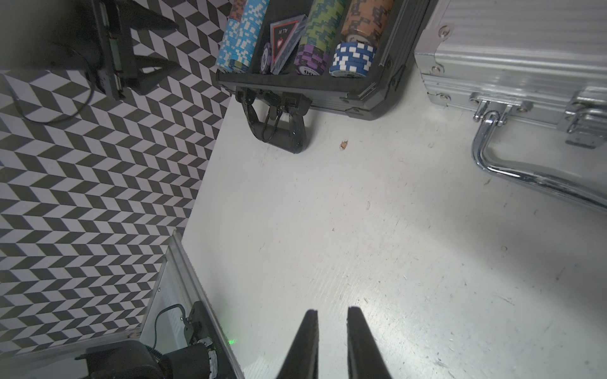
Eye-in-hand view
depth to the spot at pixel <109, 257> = 43.8 cm
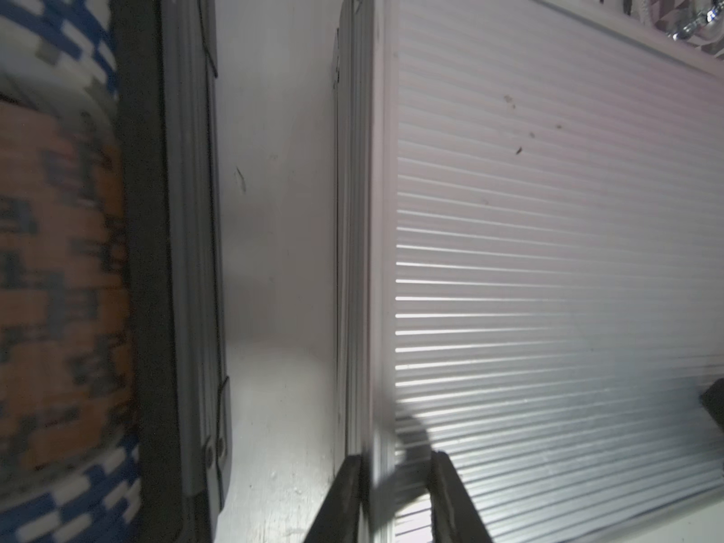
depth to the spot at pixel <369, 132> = 8.3 cm
